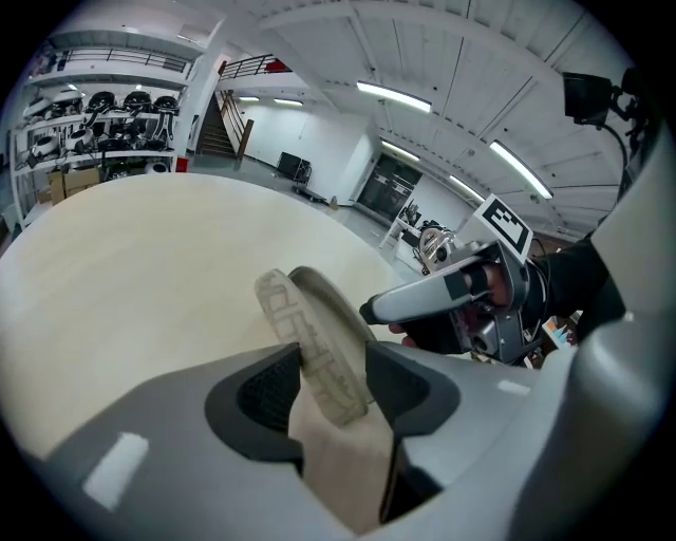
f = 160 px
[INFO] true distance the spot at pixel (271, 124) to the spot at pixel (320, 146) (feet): 6.8
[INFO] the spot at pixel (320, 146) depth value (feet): 13.2
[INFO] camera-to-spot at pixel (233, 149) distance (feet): 12.6
